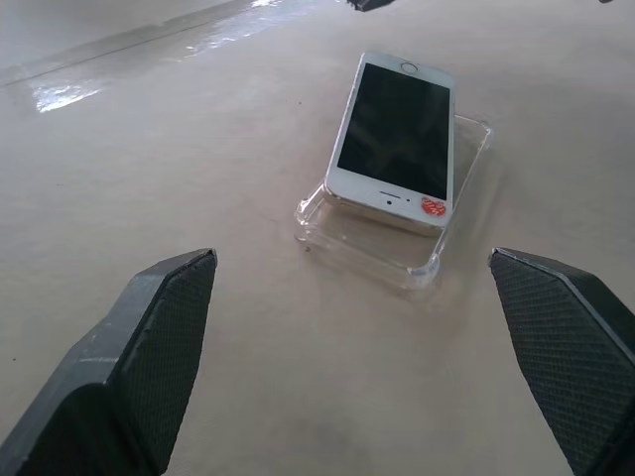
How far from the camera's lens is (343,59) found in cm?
26.2

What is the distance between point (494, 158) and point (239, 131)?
0.133 meters

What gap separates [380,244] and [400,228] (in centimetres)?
1.3

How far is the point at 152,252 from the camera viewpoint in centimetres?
14.8

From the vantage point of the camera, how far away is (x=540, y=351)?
0.258ft

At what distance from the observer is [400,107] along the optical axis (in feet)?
0.641

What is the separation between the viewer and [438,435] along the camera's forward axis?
107mm

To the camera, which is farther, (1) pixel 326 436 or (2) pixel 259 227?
(2) pixel 259 227

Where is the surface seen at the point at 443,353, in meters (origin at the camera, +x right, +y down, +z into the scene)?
(0.040, 0.037, 0.126)

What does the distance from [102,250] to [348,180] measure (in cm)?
10.0

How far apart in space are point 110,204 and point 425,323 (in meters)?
0.134

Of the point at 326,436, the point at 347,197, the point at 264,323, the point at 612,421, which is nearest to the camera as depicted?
the point at 612,421

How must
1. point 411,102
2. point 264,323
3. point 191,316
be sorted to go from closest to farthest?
point 191,316 < point 264,323 < point 411,102

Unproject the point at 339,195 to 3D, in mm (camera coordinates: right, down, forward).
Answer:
(9, -18, 160)

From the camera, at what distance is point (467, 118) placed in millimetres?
227

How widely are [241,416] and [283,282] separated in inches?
2.04

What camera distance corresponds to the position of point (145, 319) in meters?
0.065

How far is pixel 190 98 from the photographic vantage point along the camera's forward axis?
0.717ft

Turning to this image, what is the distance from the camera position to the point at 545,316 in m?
0.078

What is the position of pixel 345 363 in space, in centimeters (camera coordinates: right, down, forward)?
(0.9, 3.9, 12.3)

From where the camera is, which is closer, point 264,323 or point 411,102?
point 264,323

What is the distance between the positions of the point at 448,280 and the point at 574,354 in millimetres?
80

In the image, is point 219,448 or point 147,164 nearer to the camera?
point 219,448
